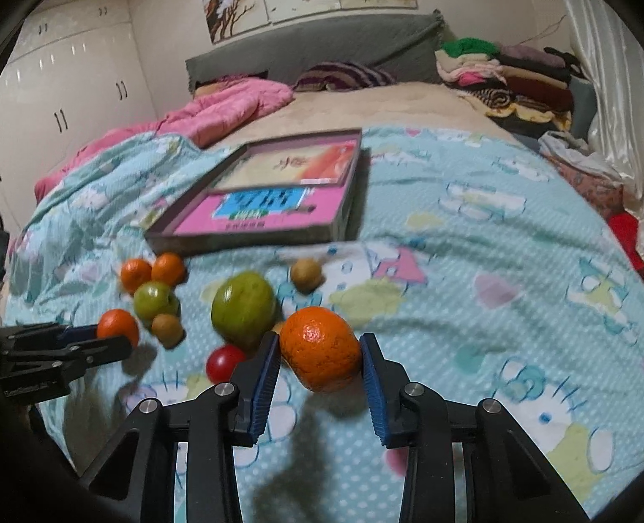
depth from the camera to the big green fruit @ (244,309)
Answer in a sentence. The big green fruit @ (244,309) is at a depth of 6.2 in.
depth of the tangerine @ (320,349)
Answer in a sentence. The tangerine @ (320,349) is at a depth of 3.9 in.
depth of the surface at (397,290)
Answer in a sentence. The surface at (397,290) is at a depth of 6.4 in.
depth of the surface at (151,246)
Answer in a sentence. The surface at (151,246) is at a depth of 10.2 in.
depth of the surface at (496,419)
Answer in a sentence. The surface at (496,419) is at a depth of 2.1 in.
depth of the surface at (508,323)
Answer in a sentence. The surface at (508,323) is at a depth of 5.3 in.
